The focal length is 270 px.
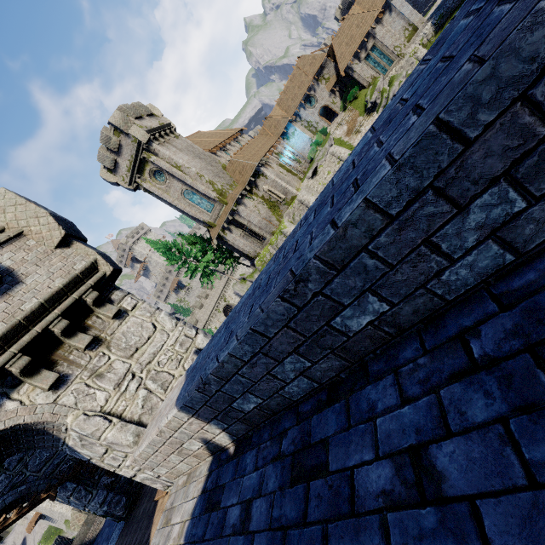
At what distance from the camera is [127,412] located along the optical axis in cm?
597

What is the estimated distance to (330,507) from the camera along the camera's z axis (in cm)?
189

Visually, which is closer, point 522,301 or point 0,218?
point 522,301

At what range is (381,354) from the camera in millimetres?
2229

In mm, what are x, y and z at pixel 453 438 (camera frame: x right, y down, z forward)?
(956, 875, 1439)

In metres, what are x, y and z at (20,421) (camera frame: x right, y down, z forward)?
(-4.60, 2.73, 4.98)

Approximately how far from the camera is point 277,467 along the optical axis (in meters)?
2.70

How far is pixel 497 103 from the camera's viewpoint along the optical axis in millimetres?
1184

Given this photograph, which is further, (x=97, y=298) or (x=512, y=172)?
(x=97, y=298)

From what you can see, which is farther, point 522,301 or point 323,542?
point 323,542

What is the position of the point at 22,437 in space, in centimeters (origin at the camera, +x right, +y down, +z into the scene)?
(-504, 332, 550)

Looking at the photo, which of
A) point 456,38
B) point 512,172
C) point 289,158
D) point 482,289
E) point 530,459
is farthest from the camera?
point 289,158

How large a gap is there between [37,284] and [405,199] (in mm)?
7795

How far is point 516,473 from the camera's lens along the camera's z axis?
45.2 inches

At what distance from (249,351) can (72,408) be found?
5.25 meters

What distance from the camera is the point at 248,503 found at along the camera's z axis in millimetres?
2857

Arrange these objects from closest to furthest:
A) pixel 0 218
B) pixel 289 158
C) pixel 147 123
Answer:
pixel 0 218, pixel 147 123, pixel 289 158

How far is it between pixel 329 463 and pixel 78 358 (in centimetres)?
630

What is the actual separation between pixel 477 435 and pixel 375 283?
0.94 meters

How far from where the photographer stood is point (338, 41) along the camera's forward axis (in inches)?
1391

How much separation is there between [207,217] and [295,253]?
31.8 metres

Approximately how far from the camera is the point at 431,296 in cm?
183

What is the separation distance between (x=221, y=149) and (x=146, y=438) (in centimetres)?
3741
